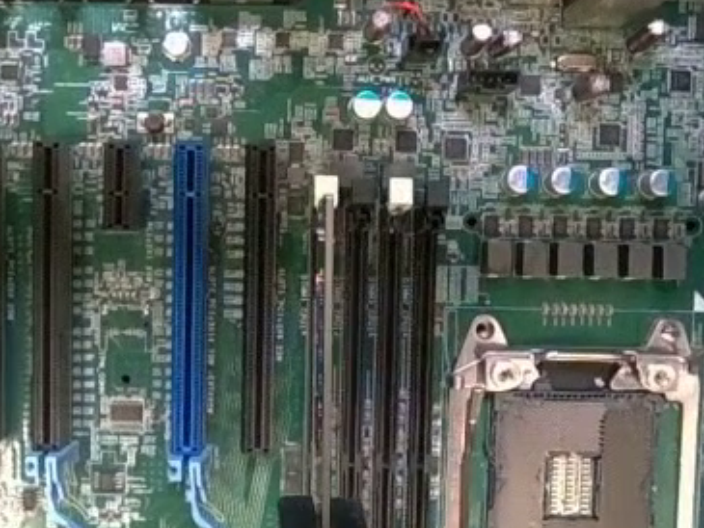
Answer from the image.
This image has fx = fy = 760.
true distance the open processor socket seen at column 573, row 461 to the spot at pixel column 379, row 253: 0.09m.
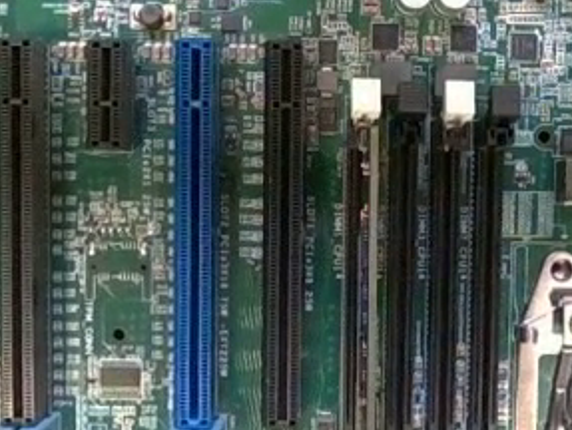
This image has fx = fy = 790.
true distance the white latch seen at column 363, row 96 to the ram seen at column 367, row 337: 0.06m.
